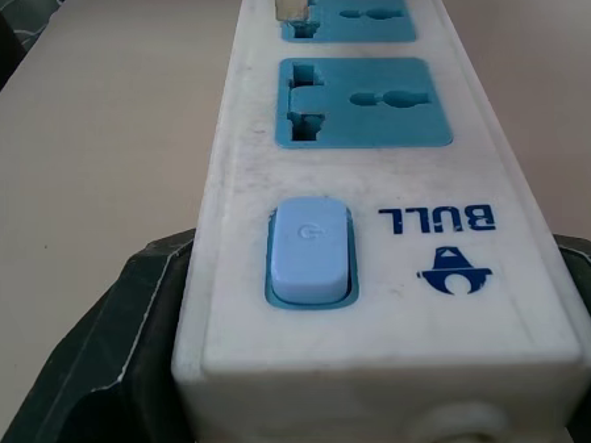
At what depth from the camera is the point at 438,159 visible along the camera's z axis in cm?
8.6

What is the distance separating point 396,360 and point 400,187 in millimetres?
30

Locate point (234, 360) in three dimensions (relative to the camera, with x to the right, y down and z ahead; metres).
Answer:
(-0.007, 0.017, 0.064)

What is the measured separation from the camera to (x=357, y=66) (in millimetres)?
109

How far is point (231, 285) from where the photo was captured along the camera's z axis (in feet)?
0.232

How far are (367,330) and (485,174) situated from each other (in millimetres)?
35

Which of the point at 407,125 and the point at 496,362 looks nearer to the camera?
the point at 496,362

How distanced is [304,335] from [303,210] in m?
0.019

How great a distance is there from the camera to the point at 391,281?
70 millimetres

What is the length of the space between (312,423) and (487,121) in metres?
0.061

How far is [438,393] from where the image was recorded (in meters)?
0.066

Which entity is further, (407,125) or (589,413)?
(407,125)

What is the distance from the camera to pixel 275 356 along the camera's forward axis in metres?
0.064

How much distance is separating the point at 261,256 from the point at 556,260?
0.041 meters

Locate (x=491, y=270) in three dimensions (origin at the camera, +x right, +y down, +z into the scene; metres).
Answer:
(0.027, 0.007, 0.070)

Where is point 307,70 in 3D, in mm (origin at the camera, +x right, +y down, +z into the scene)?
(3, -33, 111)

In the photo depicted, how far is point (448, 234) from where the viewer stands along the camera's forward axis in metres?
0.075

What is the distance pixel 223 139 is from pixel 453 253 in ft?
0.148

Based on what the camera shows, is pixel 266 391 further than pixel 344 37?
No

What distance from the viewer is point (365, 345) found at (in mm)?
64

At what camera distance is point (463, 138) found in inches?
3.53
